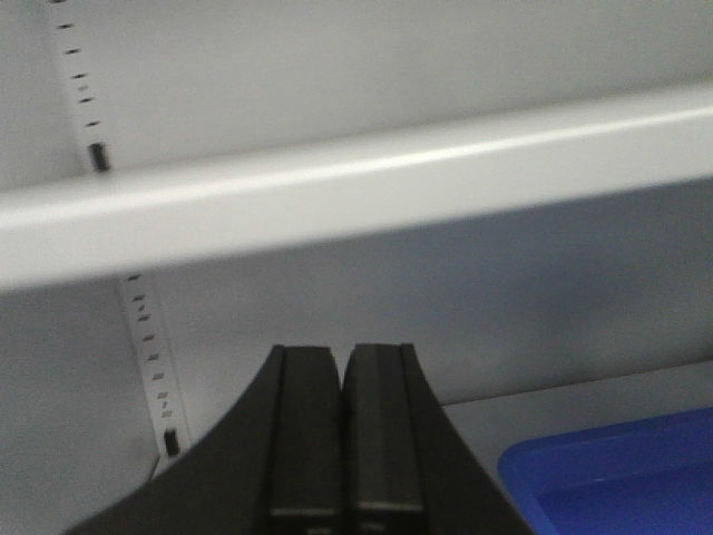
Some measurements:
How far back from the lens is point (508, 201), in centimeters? 15.4 centimeters
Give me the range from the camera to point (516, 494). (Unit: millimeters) 363 millimeters
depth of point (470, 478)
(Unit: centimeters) 7.4 centimeters
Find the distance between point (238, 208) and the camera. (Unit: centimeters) 15.2 centimeters
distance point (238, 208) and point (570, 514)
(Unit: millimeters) 350 millimeters
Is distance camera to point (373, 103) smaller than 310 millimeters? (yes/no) no
